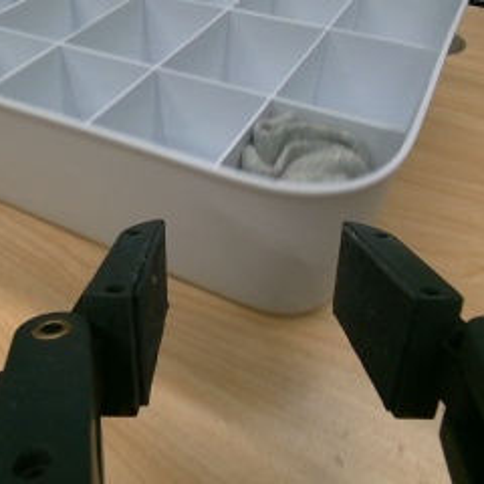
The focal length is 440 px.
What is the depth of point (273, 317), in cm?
18.6
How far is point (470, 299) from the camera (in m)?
0.191
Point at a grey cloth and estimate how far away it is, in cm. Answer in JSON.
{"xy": [299, 150], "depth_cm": 18.9}
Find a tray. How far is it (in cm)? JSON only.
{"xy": [83, 105], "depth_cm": 25.7}
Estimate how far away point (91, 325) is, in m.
0.073
